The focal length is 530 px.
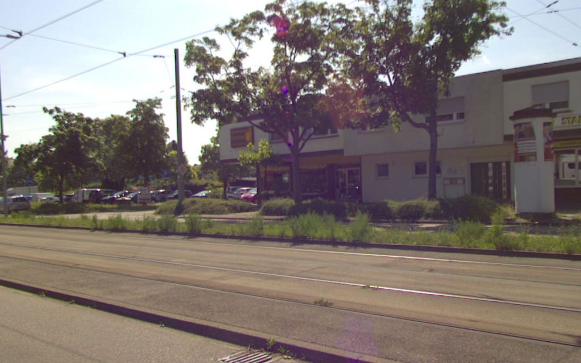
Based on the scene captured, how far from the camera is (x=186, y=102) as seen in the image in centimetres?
2890

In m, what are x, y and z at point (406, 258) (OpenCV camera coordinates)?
(2.33, 1.51, 10.64)

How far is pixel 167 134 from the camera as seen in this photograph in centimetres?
4785

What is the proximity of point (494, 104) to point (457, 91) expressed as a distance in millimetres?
2168

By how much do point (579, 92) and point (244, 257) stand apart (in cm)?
2064

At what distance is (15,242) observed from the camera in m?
17.6

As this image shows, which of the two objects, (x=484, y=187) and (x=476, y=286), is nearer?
(x=476, y=286)

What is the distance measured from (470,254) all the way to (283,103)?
19.6m

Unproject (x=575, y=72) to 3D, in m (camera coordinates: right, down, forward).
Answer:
(13.51, -5.02, 25.26)

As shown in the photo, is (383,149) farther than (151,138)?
No

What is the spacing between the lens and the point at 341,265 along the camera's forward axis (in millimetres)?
10119

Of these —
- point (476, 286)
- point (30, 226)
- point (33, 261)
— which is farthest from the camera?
point (30, 226)

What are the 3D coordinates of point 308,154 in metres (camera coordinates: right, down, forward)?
(1.23, -1.81, 36.03)

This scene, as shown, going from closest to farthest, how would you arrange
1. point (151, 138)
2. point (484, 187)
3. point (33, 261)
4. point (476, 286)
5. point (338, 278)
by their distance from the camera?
point (476, 286) < point (338, 278) < point (33, 261) < point (484, 187) < point (151, 138)

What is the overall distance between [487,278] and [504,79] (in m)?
22.0

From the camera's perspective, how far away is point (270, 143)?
3850 cm

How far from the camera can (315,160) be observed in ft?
125

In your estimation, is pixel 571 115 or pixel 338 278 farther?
pixel 571 115

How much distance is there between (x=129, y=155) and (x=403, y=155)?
2635cm

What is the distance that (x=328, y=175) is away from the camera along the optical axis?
37.4 metres

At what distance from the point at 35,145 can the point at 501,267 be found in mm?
46870

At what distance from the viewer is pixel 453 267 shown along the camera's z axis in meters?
9.35

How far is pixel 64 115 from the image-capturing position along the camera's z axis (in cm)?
4748
